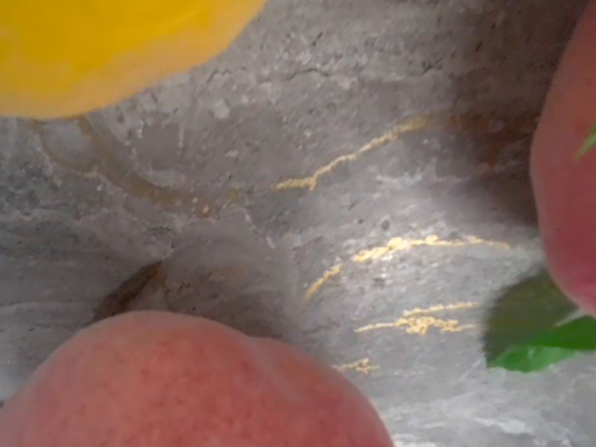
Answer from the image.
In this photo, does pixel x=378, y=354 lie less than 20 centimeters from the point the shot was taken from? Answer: Yes.
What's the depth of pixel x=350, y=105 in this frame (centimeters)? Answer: 12.4 centimeters.
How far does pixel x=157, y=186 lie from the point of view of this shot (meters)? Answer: 0.120 meters.
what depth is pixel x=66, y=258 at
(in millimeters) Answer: 119 millimeters.
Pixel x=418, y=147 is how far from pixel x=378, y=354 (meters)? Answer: 0.046 meters.
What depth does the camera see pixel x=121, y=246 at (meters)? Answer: 0.121 meters.
